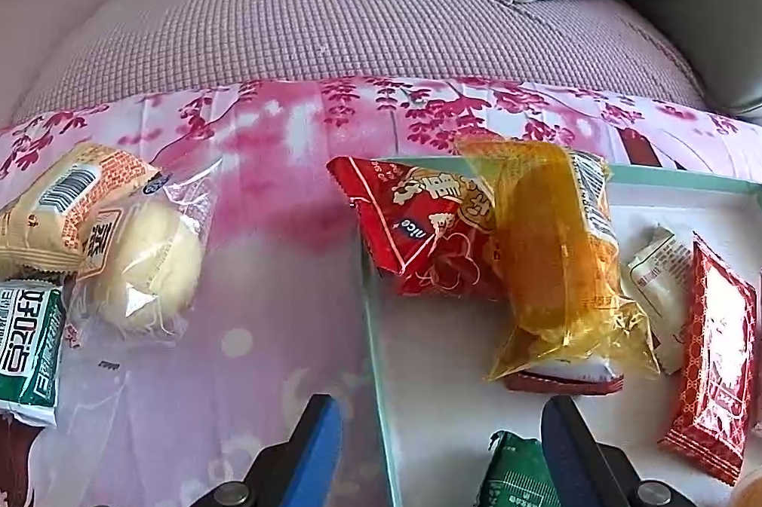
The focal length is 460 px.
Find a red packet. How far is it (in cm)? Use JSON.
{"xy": [425, 229], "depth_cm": 16.3}
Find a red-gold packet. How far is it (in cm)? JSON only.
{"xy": [711, 358], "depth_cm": 18.8}
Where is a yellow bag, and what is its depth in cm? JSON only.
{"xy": [554, 260], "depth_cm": 14.9}
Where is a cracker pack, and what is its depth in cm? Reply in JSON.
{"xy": [62, 206], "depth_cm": 15.0}
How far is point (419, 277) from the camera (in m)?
0.17
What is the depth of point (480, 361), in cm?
19.7
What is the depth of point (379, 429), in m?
0.17
